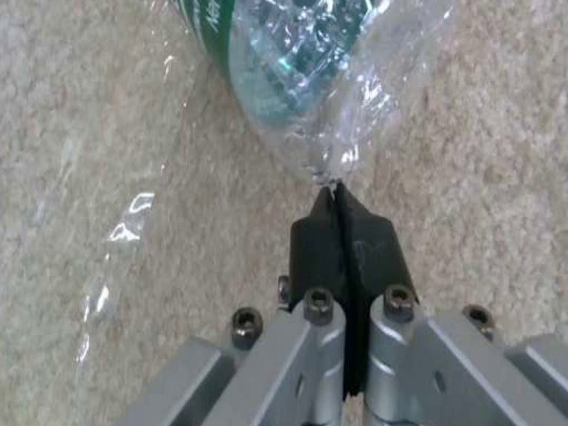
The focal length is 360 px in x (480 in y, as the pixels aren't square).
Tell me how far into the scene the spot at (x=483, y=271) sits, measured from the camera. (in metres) Approximately 0.132 metres.
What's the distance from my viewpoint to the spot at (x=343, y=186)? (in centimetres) I'd estimate 12.9 centimetres.
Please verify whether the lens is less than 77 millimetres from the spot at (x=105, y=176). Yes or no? no
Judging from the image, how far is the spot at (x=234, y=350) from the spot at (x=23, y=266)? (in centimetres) Best guess: 10.6 centimetres.
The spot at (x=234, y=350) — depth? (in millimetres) Depth: 84 millimetres.
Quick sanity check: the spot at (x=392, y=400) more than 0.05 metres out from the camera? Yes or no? yes
